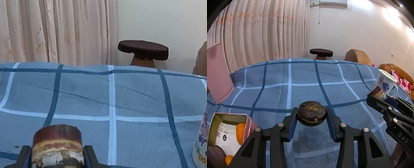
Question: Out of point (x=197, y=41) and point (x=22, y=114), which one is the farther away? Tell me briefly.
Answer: Point (x=197, y=41), it's more distant.

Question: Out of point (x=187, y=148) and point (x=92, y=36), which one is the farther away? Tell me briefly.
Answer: Point (x=92, y=36), it's more distant.

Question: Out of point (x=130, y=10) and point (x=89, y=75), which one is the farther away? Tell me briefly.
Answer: Point (x=130, y=10), it's more distant.

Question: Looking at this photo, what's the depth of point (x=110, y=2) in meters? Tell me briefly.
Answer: Maybe 2.2 meters.

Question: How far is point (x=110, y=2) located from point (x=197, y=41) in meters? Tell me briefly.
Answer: Roughly 1.3 meters in a straight line.

